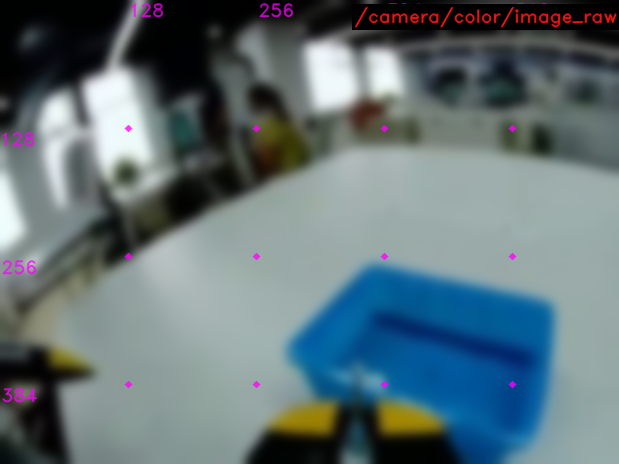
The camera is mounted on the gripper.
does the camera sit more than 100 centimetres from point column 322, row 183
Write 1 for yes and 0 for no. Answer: 0
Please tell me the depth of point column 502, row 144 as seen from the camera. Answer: Approximately 210.9 centimetres
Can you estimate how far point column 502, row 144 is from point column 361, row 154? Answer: Approximately 190.5 centimetres
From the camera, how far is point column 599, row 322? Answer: Approximately 16.8 centimetres
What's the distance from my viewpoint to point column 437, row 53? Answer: Approximately 512.1 centimetres
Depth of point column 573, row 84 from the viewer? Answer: Approximately 337.3 centimetres
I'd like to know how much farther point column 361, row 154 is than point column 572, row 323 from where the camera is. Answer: Approximately 83.7 centimetres
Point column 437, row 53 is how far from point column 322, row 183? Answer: Approximately 633.5 centimetres
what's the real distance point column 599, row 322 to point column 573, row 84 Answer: Approximately 635.4 centimetres
